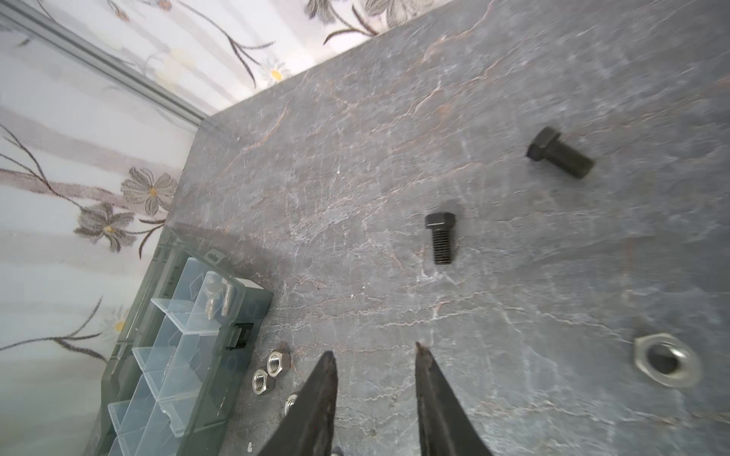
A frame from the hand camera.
Please provide the camera-relative position of the large silver nut as an (x, y, z) triple in mm, using the convention x right, y down, z forward.
(157, 74, 138)
Describe the black screw's position with the gripper's fingertips as the reference point: three values x, y, z in mm, camera axes x right, y down, z forward.
(56, -36, 121)
